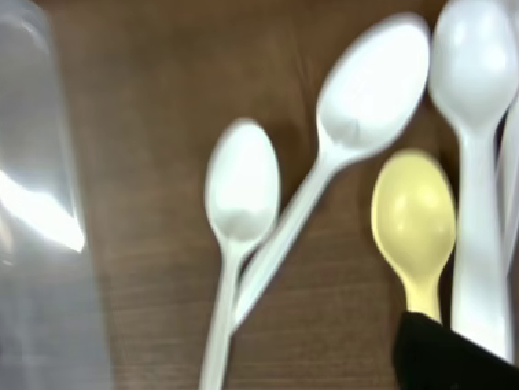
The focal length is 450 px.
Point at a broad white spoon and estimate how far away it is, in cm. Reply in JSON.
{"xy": [376, 81], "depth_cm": 18.7}
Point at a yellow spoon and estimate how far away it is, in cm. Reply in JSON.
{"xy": [412, 201], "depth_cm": 18.5}
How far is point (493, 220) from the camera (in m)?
0.18
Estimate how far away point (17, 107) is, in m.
0.26
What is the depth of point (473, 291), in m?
0.18
